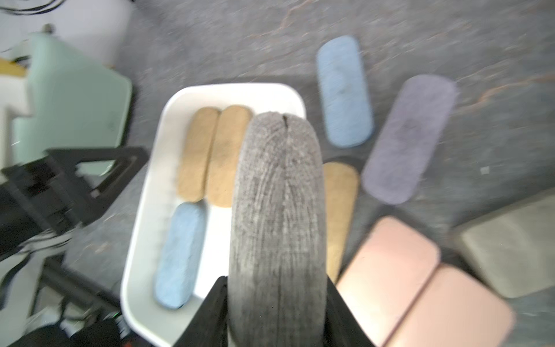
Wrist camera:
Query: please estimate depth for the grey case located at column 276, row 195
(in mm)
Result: 69 mm.
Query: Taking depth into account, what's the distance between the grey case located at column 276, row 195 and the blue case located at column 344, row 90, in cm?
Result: ~25.6 cm
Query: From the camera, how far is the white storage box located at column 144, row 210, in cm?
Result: That's 32.0 cm.
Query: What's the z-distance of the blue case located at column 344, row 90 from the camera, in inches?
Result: 10.8 in.
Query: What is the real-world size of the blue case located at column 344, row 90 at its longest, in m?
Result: Around 0.159 m long.
